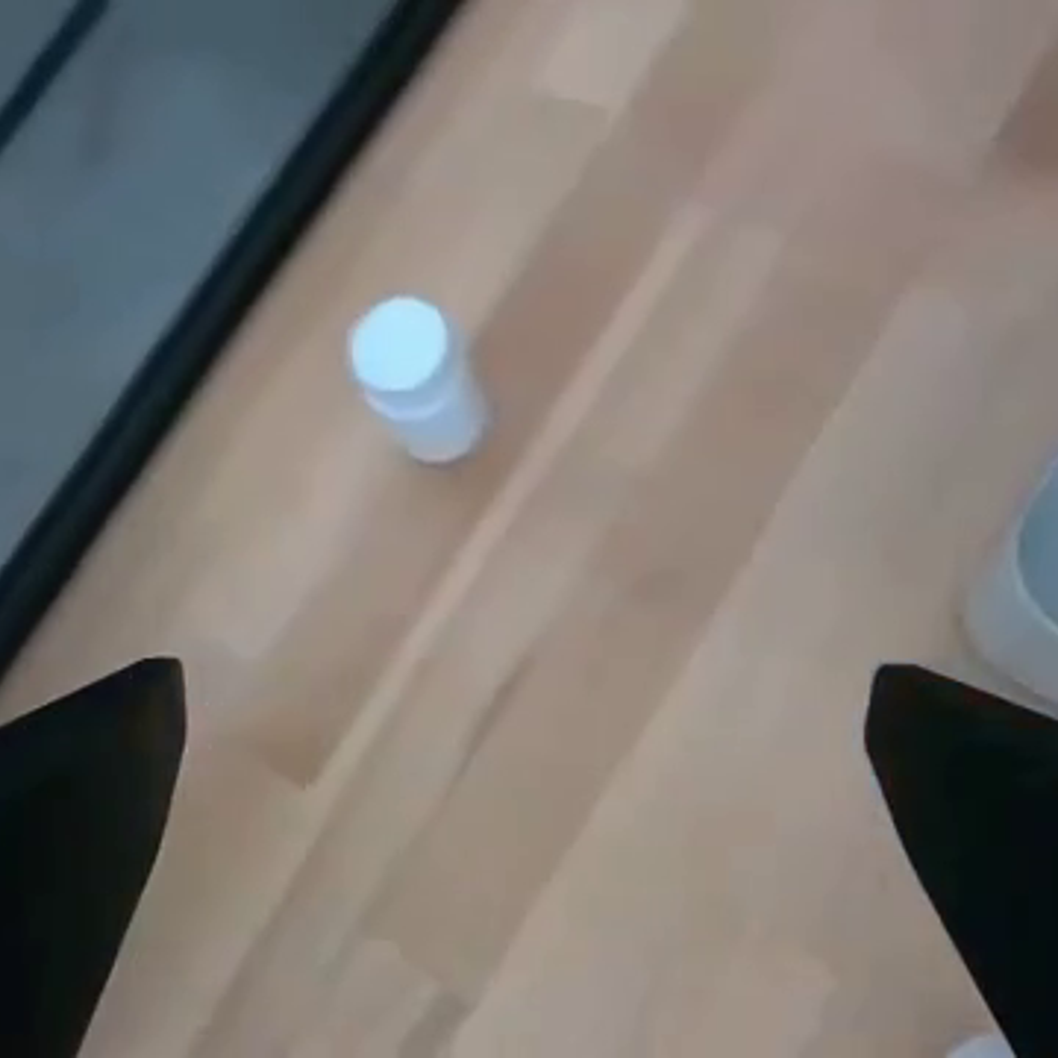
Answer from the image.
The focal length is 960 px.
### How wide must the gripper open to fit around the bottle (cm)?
4

